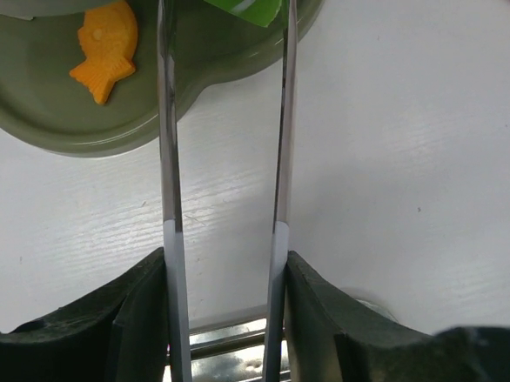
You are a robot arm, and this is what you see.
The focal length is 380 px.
Relative to my fingers, the orange fish-shaped sweet is on my left.
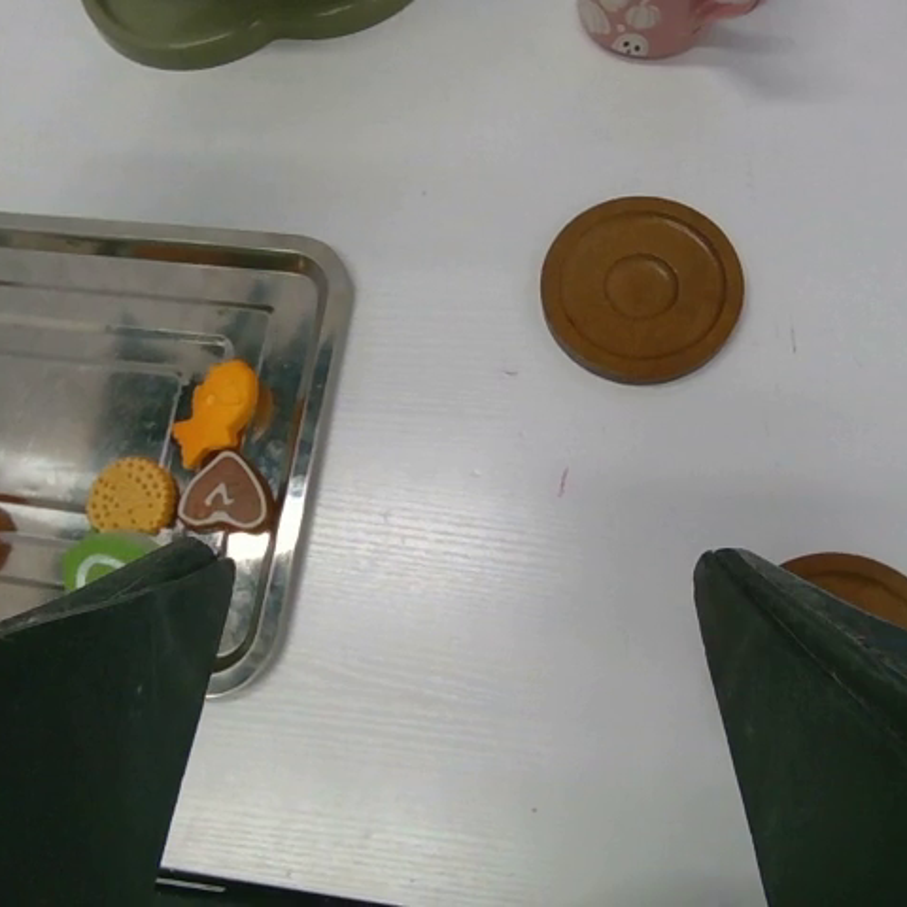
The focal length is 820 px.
Relative to my fingers, the orange fish-shaped sweet is on my left.
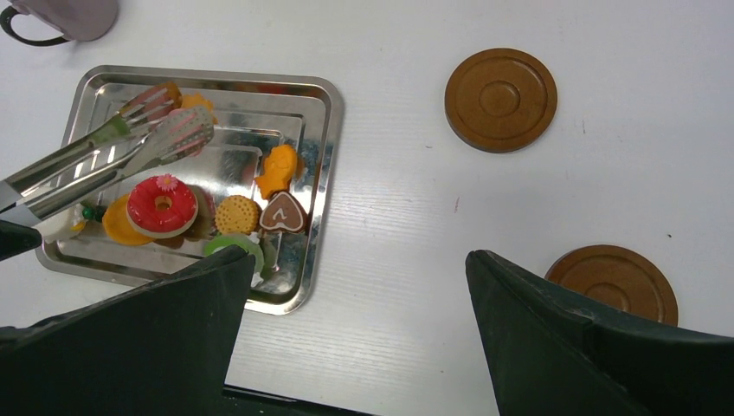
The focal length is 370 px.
Relative to my fingers, the tray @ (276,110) is on my left.
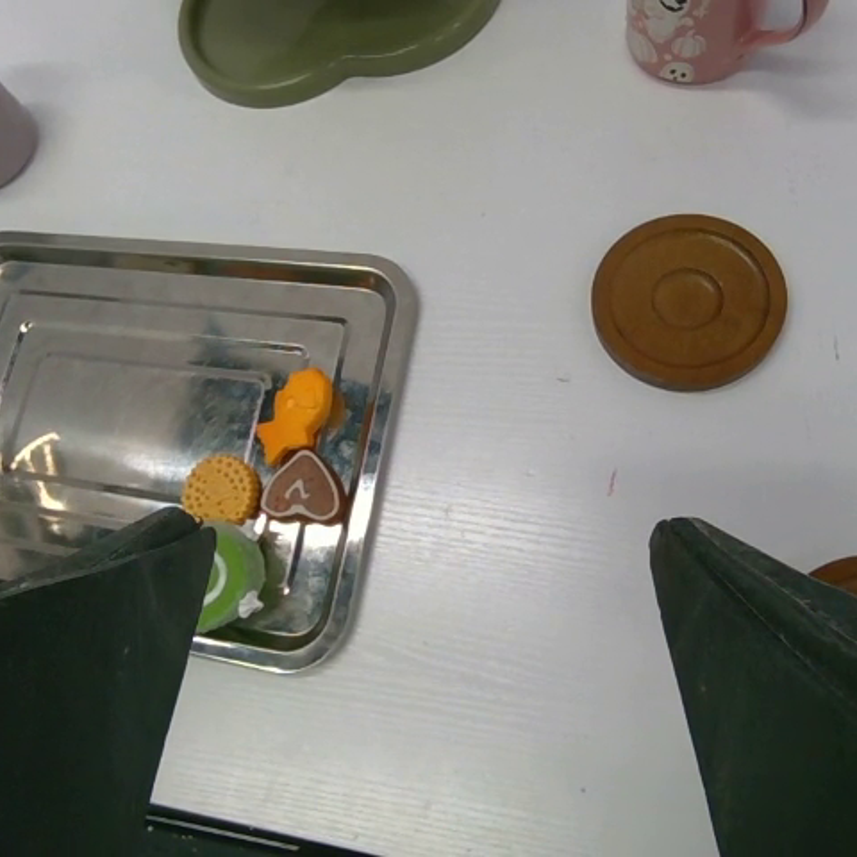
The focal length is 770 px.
Relative to my fingers, the orange fish-shaped sweet is on my left.
